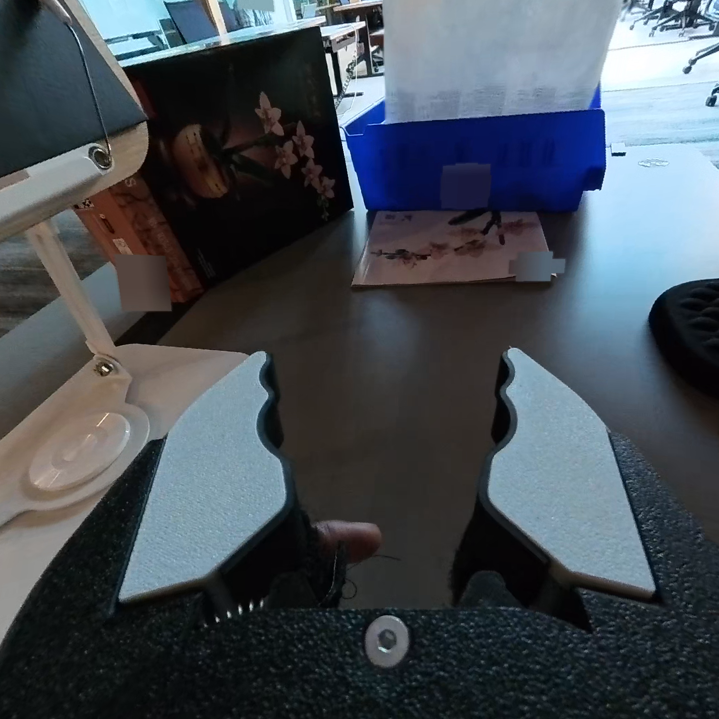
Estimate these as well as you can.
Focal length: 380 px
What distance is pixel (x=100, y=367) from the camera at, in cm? Estimated at 31.6 centimeters.
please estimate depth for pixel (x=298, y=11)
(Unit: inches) Depth: 205.7 inches.
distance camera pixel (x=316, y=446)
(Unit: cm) It's about 25.2 centimeters away.
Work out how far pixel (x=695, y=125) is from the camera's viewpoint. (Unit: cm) Its depth is about 239.5 centimeters.
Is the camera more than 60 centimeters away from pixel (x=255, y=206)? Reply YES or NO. NO.
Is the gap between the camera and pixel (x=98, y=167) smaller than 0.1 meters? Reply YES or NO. NO.
